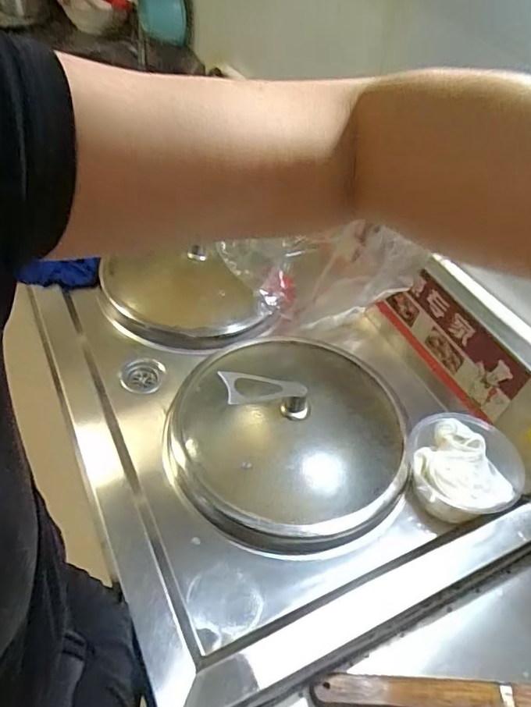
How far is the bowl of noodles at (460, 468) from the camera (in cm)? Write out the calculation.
Opposite edges: (410, 468), (524, 468)
Physical span ≈ 15.0 cm
Apparent span = 524 - 410 = 114 px
Focal length ≈ 530 px
Distance = focal length * physical span / apparent span = 530 * 15.0 / 114 = 69.7 cm
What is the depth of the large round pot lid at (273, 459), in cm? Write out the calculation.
Opposite edges: (167, 446), (406, 446)
Physical span ≈ 32.1 cm
Apparent span = 406 - 167 = 239 px
Distance = focal length * physical span / apparent span = 530 * 32.1 / 239 = 71.2 cm
